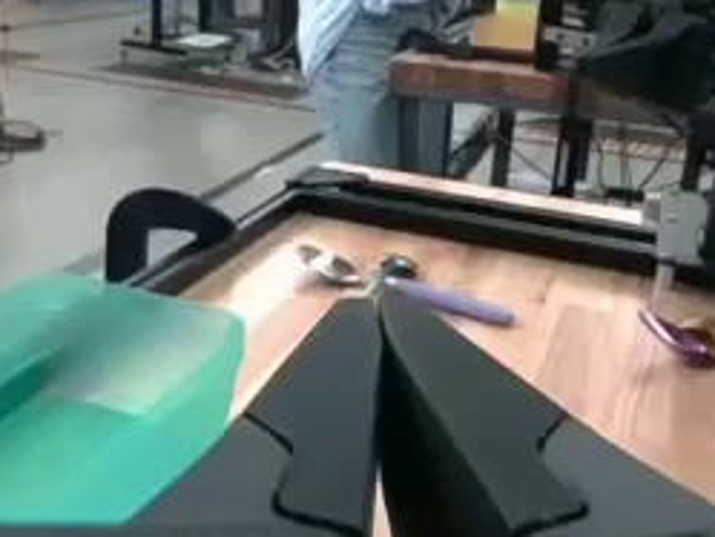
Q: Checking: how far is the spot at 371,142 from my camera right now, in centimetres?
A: 195.9 centimetres
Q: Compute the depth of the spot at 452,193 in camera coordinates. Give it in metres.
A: 0.896 metres
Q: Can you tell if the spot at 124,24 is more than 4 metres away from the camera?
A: Yes
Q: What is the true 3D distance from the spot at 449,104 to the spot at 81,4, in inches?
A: 174.7 inches
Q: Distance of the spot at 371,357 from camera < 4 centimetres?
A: No
